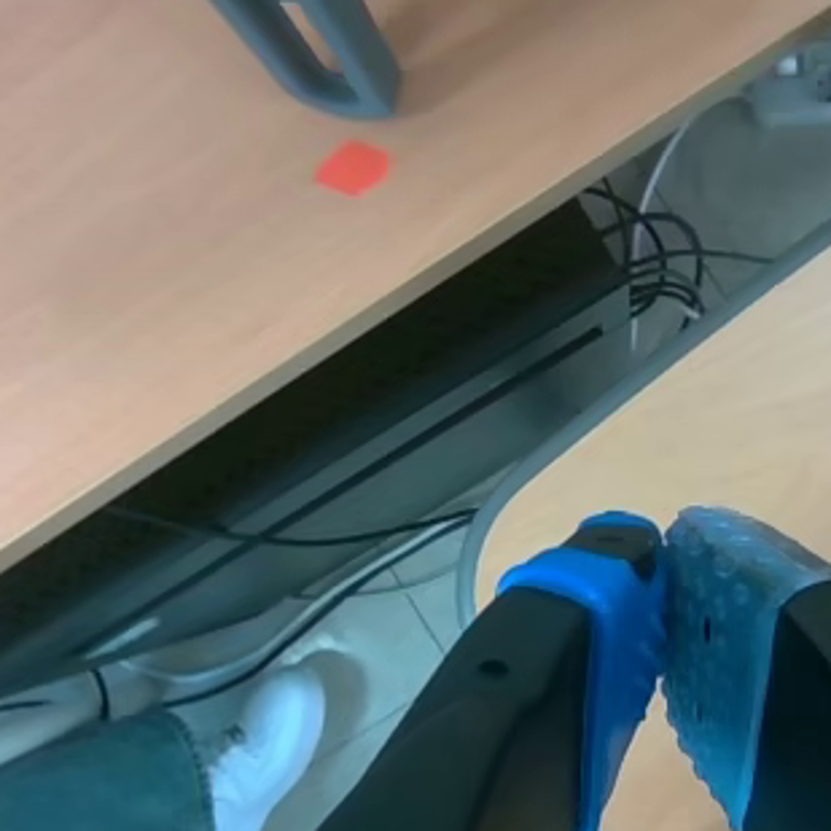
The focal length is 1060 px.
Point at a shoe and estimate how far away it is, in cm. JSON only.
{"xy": [270, 743], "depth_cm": 106.5}
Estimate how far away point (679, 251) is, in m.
1.018
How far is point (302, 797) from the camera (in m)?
1.160
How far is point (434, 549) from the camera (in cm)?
113.9
